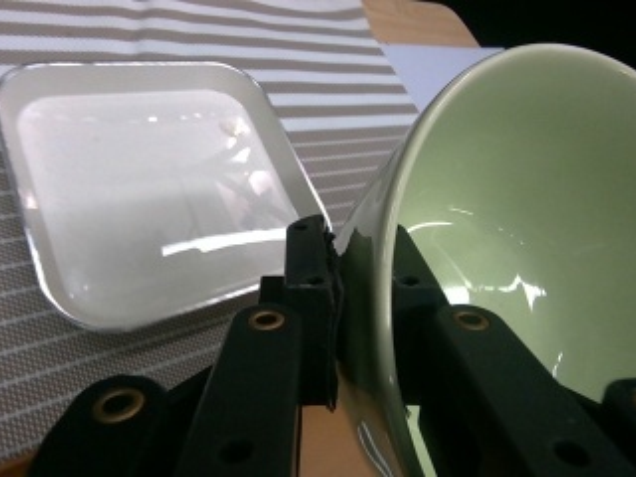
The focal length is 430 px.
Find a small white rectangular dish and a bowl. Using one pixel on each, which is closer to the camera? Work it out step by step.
Small white rectangular dish: pixel (154, 167), depth ≈ 24.5 cm
Bowl: pixel (549, 183), depth ≈ 16.5 cm
Comparison: 16.5 < 24.5
Closer to the camera: bowl
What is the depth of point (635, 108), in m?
0.125
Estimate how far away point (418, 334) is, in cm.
7.7
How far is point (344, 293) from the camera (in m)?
0.087
